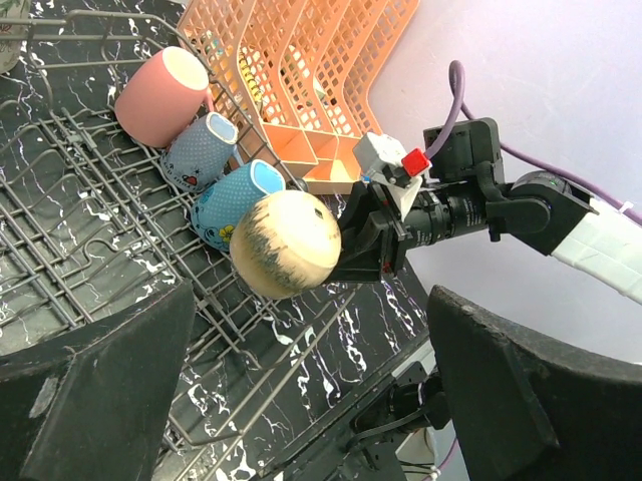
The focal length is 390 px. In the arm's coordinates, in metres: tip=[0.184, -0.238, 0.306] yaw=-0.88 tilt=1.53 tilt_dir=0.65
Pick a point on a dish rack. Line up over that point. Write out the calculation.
Dish rack: pixel (96, 232)
Going straight down, the gripper lands at: (86, 422)
Gap right in the picture ≈ -0.049 m, after correcting for the viewing angle (in raw pixels, the point is right of the landing spot)
Gap up in the picture ≈ 0.174 m
Picture right, in the arm's axes = (cos(yaw), sin(yaw)) = (cos(-0.88), sin(-0.88)) = (0.637, -0.771)
Picture up, in the arm's axes = (-sin(yaw), cos(yaw)) = (0.771, 0.637)
Move = gap right × picture right + gap up × picture up = -0.049 × (0.637, -0.771) + 0.174 × (0.771, 0.637) = (0.103, 0.149) m
New position = tip + move = (0.184, -0.238) + (0.103, 0.149) = (0.287, -0.089) m
Length of the move = √(0.103² + 0.149²) = 0.181 m
Lined up before the move (within 0.02 m)? 0.181 ≥ 0.02, so no
